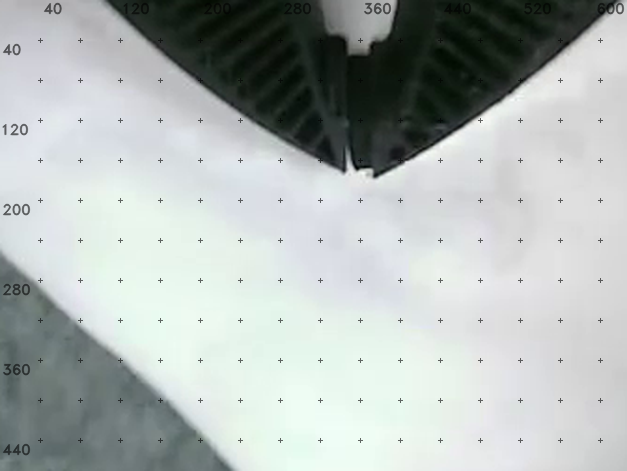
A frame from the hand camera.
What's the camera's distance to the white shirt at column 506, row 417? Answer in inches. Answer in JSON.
{"answer_in": 6.1}

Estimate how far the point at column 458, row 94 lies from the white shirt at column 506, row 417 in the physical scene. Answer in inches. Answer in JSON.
{"answer_in": 2.6}

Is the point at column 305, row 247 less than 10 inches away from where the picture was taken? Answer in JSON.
{"answer": true}

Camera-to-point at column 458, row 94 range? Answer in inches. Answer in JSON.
{"answer_in": 4.5}

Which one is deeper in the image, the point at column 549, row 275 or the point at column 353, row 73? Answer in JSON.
{"answer": "point at column 549, row 275"}

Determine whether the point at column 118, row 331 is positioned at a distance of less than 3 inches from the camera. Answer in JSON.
{"answer": false}

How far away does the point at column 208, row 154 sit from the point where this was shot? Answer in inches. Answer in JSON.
{"answer_in": 6.2}

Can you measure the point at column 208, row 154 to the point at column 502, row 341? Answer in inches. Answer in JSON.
{"answer_in": 2.5}

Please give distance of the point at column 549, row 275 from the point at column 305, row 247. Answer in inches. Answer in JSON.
{"answer_in": 1.8}

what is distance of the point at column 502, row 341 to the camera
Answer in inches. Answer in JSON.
{"answer_in": 6.1}

